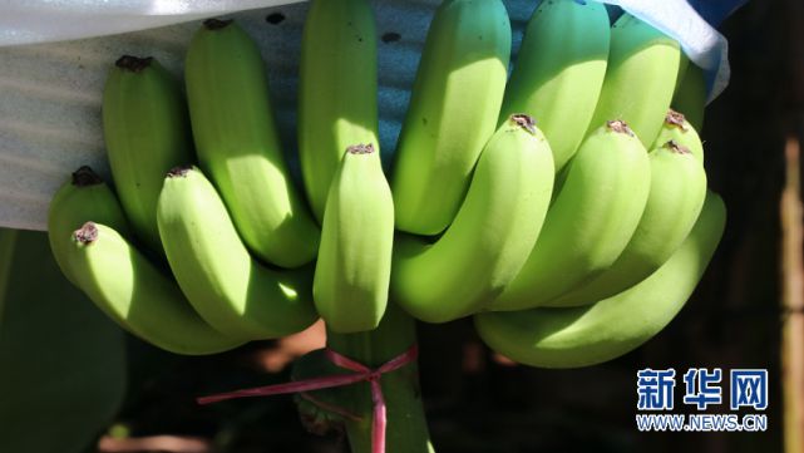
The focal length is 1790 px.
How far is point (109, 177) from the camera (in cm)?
108.1
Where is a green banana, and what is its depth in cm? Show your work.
Location: (245, 144)
Endpoints: (205, 21), (287, 265)
Span in the image = √((287 - 205)² + (265 - 21)²) = 257 px
Physical span ≈ 14.5 cm
Distance from the camera = focal length · physical span / span in the image = 1790 · 14.5 / 257 = 101.0 cm
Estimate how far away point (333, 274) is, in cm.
98.1
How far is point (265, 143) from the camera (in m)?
1.02
